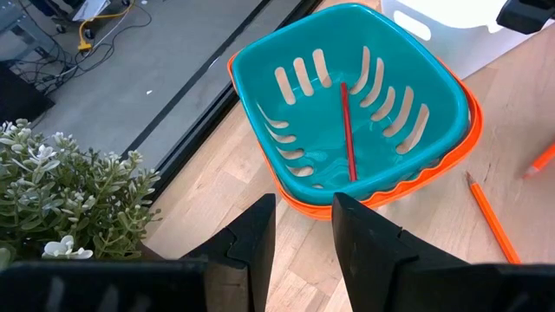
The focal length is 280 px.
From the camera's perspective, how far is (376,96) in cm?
33.5

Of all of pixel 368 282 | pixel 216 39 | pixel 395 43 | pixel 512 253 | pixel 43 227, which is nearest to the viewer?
pixel 368 282

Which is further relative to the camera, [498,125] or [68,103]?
[68,103]

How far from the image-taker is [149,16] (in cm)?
266.3

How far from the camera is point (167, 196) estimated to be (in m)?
0.356

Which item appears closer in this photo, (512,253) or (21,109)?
(512,253)

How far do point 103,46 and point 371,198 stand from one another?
10.305 feet

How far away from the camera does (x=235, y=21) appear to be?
2.220 meters

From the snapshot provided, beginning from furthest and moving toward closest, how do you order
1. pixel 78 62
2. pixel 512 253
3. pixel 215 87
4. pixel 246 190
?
pixel 78 62
pixel 215 87
pixel 246 190
pixel 512 253

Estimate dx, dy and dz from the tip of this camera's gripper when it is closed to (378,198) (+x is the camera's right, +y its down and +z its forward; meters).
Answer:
(0.063, 0.010, 0.098)

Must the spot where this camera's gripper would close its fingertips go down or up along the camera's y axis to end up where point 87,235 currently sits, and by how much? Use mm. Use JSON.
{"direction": "down", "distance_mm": 29}

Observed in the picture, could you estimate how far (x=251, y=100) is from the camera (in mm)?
261

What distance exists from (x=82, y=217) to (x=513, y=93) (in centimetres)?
41.5

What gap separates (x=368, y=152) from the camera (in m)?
0.314

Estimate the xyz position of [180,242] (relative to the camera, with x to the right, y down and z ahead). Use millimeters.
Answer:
(-113, 95, 318)

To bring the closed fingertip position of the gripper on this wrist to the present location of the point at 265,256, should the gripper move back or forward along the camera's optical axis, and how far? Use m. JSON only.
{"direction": "back", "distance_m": 0.038}

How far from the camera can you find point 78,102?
2.212 meters

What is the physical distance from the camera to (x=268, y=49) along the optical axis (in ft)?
1.090

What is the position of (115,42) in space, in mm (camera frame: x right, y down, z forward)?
(-1515, -1074, 2569)

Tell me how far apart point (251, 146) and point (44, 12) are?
373.4 centimetres

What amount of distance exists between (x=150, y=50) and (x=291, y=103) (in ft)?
7.818

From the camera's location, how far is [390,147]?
0.308 metres

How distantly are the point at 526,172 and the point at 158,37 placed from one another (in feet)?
8.910

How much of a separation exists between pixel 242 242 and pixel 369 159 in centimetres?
26.6

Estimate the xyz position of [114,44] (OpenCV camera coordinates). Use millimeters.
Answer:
(-1526, -1054, 2559)

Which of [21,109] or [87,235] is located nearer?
[87,235]

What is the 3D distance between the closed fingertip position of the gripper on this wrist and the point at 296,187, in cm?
9.8
